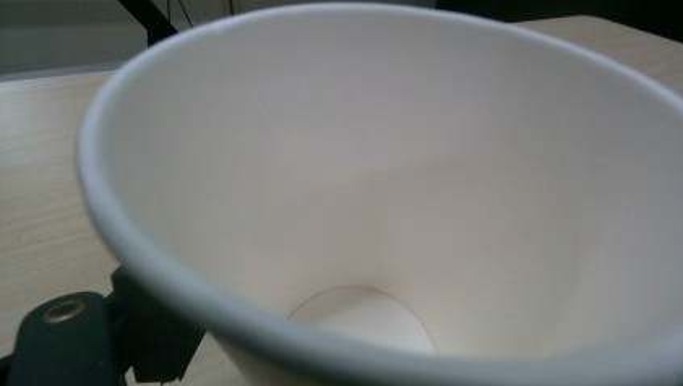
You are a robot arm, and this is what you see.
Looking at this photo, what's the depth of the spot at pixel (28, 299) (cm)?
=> Somewhere near 13.9 cm.
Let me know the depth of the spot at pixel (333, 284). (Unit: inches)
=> 5.7 in.
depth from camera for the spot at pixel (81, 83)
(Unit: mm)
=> I'd say 271 mm.
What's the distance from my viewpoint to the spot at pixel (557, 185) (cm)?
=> Somewhere near 8.4 cm.
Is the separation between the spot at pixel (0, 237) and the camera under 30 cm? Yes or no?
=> Yes.
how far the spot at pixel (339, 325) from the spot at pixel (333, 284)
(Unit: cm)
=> Straight line: 1.6 cm.
